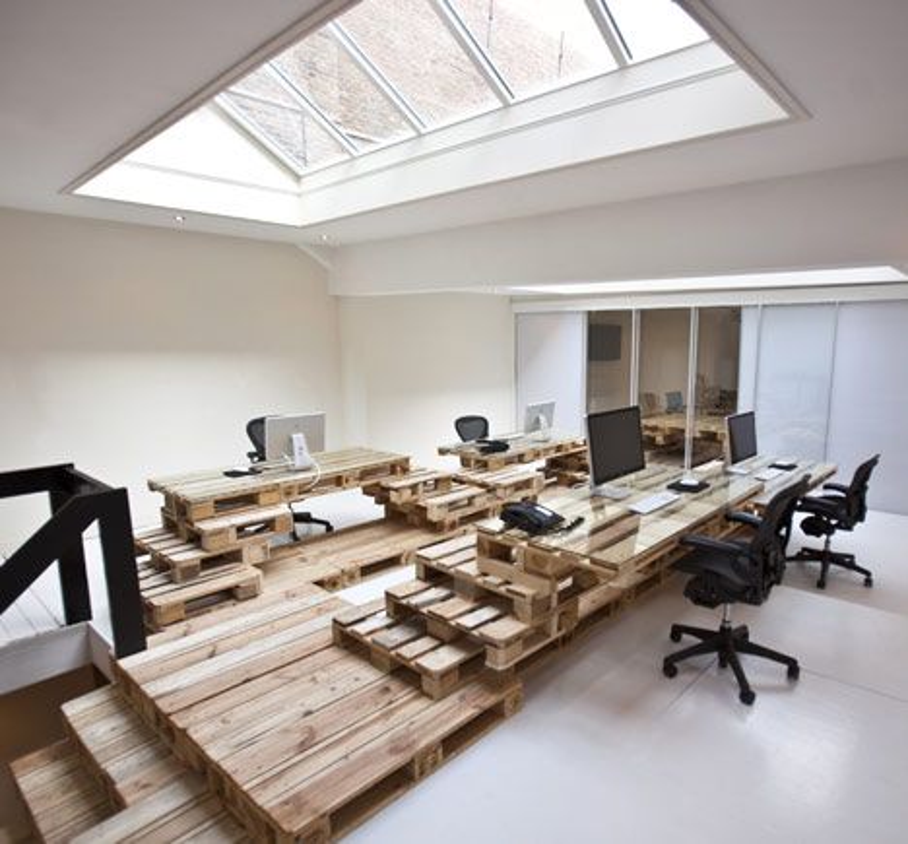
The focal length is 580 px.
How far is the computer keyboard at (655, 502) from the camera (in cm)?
356.8
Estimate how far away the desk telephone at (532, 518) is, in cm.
312.7
